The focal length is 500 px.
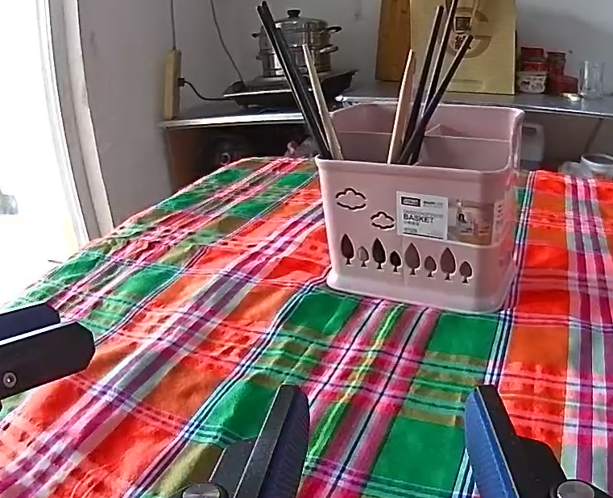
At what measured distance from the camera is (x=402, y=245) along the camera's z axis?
0.366 meters

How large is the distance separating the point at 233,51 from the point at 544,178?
1.548 meters

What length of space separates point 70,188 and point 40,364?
4.884 ft

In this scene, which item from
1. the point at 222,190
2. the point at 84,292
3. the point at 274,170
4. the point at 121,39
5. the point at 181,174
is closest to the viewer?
the point at 84,292

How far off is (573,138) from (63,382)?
1638 millimetres

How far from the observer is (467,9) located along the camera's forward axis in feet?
4.114

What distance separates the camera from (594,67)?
129.4 cm

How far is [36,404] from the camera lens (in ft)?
0.988

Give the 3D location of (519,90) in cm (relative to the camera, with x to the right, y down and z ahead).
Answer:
(64.1, -49.9, 137.4)

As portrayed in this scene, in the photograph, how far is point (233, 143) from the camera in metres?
1.695

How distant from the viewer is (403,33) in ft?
5.163

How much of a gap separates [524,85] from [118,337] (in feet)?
4.564

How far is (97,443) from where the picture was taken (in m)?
0.268

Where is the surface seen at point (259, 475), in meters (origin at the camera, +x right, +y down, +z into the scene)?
(-0.009, 0.040, 0.082)

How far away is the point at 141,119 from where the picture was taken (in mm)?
1538

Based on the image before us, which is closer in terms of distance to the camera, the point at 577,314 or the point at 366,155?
the point at 577,314

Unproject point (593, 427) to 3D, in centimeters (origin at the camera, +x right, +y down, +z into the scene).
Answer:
(15.6, 9.8, 22.7)

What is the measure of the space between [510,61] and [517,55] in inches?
7.56

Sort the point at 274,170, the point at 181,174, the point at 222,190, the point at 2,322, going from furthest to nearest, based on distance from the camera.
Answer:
the point at 181,174 > the point at 274,170 > the point at 222,190 > the point at 2,322

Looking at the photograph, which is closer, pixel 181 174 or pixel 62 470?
pixel 62 470

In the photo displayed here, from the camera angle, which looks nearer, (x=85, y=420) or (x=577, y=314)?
(x=85, y=420)

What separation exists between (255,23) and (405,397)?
183.8 centimetres

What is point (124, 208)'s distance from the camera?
5.095 feet
